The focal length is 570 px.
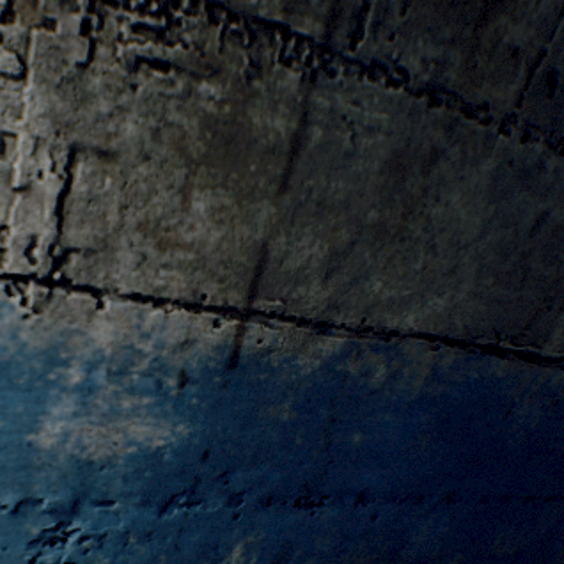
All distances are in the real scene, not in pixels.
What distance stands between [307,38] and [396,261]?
0.34 m

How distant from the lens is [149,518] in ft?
2.80

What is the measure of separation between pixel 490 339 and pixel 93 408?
2.33 feet

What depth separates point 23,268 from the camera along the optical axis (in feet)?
2.14

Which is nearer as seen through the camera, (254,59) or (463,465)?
(254,59)

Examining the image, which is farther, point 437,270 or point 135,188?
point 437,270

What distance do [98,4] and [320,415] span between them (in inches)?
26.0

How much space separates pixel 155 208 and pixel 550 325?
31.3 inches

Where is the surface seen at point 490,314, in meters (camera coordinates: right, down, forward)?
(0.35, 0.07, 1.05)

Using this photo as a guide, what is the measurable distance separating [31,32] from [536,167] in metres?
0.76

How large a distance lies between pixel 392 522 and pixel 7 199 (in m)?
0.94

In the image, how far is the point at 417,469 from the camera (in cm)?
111

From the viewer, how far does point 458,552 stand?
127 centimetres

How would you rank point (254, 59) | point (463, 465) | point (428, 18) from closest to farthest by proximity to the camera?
point (254, 59), point (428, 18), point (463, 465)

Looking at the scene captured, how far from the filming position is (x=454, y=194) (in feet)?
3.03

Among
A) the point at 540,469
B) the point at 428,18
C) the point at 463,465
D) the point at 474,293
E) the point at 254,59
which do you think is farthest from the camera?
the point at 540,469

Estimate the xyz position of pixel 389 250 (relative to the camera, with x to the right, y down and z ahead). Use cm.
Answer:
(15, -4, 90)

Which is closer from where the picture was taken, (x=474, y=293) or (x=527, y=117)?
(x=527, y=117)

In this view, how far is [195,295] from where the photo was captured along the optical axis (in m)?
0.77

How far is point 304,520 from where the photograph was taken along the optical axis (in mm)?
1016

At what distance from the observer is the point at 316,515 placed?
3.36 feet

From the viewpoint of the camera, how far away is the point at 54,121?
0.62 m

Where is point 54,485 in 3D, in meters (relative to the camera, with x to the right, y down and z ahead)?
(-0.33, 0.30, 0.75)
